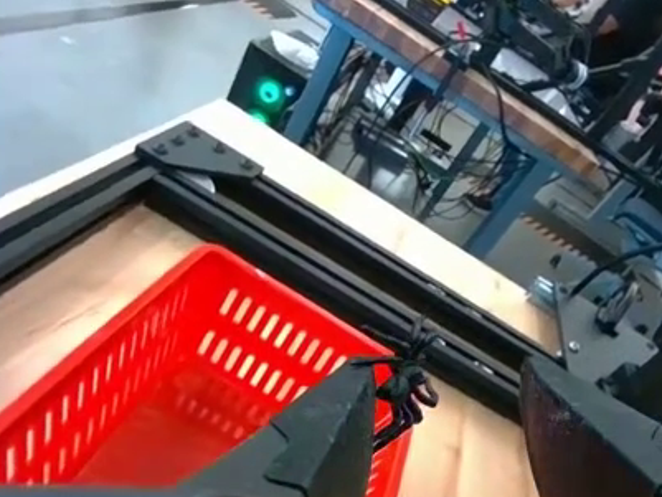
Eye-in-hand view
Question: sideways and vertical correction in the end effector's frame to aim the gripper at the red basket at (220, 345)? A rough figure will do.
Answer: Left by 10cm; down by 5cm.

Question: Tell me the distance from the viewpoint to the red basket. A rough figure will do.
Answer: 25cm.

